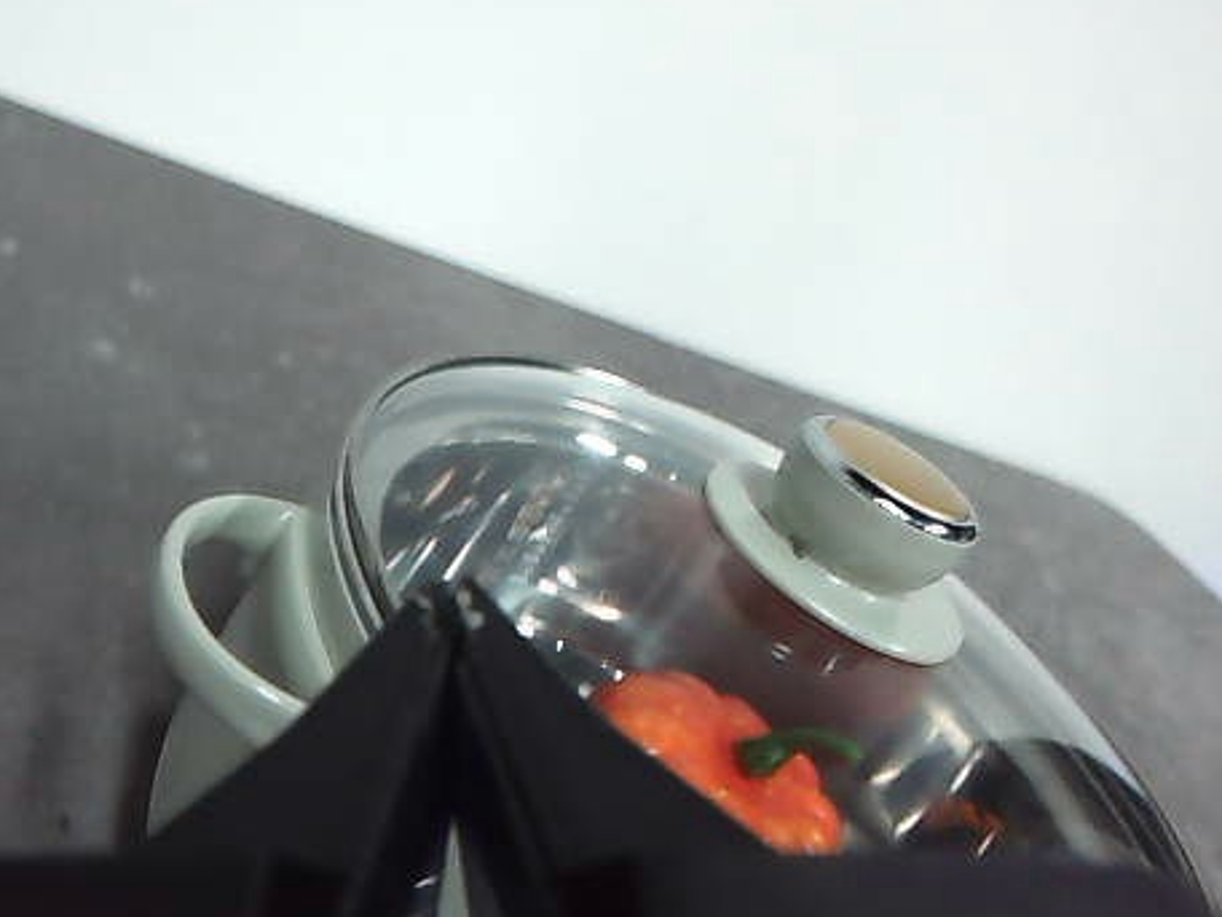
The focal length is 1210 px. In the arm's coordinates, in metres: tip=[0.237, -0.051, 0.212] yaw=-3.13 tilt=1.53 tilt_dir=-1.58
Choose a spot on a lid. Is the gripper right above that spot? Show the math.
Lid: at (647, 540)
Spot straight below the gripper: below the image
Gap right in the image ≈ 0.119 m
Gap up in the image ≈ 0.241 m
Image right, in the arm's axes = (cos(yaw), sin(yaw)) = (cos(-3.13), sin(-3.13)) = (-1.000, -0.012)
Image up, in the arm's axes = (-sin(yaw), cos(yaw)) = (0.012, -1.000)
Move = gap right · image right + gap up · image up = 0.119 · (-1.000, -0.012) + 0.241 · (0.012, -1.000) = (-0.116, -0.242) m
Target = tip + move = (0.237, -0.051) + (-0.116, -0.242) = (0.121, -0.293) m
Length of the move = √((-0.116)² + (-0.242)²) = 0.268 m
Lined up (within 0.02 m)? 0.268 ≥ 0.02, so no
